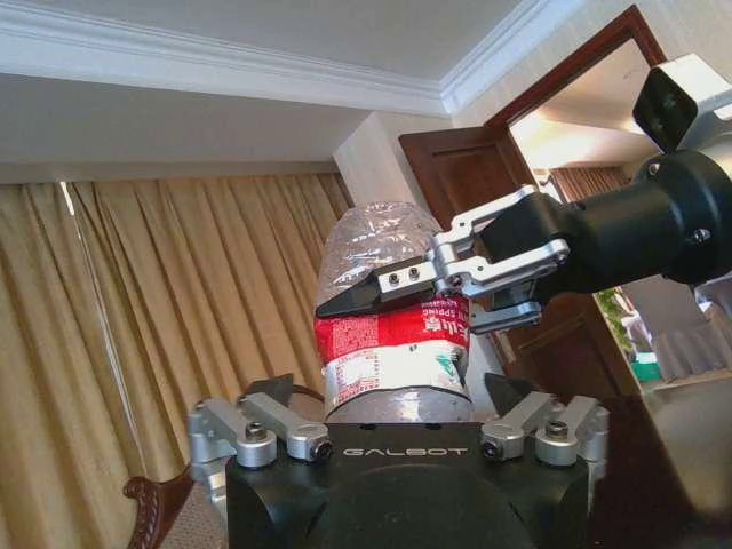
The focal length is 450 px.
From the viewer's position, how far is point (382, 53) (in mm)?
2383

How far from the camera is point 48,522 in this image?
1.648 m

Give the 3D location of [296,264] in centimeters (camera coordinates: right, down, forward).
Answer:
(-44.2, -9.4, 277.6)

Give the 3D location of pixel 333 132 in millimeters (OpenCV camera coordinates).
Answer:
(-195, -819, 2488)

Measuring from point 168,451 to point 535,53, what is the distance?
2.714 m

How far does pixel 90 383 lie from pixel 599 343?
229.7cm

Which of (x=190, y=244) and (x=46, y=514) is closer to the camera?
(x=46, y=514)

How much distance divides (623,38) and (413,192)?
1.191m

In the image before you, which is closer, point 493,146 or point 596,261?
point 596,261

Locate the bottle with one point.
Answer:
(372, 243)

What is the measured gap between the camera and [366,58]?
93.71 inches

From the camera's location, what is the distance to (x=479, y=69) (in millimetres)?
2703

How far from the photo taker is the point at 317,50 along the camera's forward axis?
2.182m

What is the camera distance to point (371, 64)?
2.451 m

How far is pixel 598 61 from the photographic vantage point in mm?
2212

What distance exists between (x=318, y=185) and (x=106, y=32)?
1648 millimetres

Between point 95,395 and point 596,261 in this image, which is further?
point 95,395

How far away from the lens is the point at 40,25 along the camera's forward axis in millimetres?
1488
